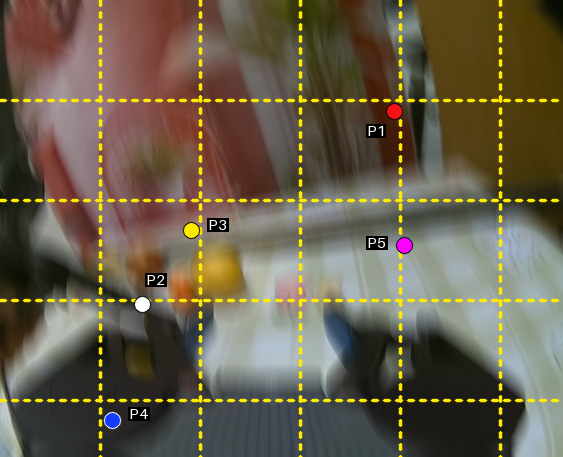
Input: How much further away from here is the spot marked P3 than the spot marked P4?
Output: Roughly 0.485 metres
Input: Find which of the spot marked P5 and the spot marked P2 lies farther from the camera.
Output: The spot marked P5
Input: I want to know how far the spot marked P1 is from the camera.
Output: Roughly 0.549 metres
